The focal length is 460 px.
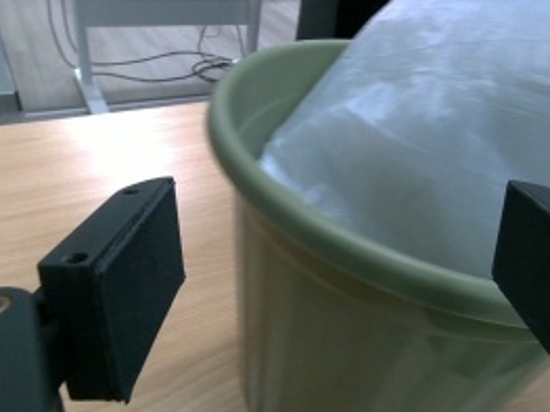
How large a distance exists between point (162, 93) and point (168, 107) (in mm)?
1508

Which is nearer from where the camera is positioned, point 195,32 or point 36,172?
point 36,172

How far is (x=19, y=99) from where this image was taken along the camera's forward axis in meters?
1.763

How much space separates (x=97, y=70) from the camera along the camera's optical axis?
211.1 centimetres

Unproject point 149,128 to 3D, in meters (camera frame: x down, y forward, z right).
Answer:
(-0.092, 0.559, -0.148)

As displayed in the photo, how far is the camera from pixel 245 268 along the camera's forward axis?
0.679 feet

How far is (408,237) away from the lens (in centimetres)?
18.0

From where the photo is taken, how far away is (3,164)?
471 mm

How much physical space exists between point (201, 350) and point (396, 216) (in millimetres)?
201

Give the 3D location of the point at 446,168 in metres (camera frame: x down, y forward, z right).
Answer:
(-0.015, 0.175, 0.068)

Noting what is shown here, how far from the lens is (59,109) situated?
1.784 m

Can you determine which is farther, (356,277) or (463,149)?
(463,149)

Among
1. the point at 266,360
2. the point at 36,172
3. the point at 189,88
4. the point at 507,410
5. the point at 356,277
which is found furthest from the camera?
the point at 189,88

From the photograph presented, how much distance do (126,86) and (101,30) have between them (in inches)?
26.55

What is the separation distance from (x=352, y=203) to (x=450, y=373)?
0.253 feet

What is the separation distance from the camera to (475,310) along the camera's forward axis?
0.413 ft

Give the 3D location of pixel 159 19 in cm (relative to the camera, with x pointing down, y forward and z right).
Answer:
(-76.1, 192.5, -46.5)

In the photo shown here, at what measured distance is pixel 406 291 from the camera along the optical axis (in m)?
0.129

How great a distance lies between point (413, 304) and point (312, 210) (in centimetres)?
4.3

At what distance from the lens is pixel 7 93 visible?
5.657 feet

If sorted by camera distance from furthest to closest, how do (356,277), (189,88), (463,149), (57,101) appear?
1. (189,88)
2. (57,101)
3. (463,149)
4. (356,277)

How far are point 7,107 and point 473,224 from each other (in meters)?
1.922

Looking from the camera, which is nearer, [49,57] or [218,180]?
[218,180]
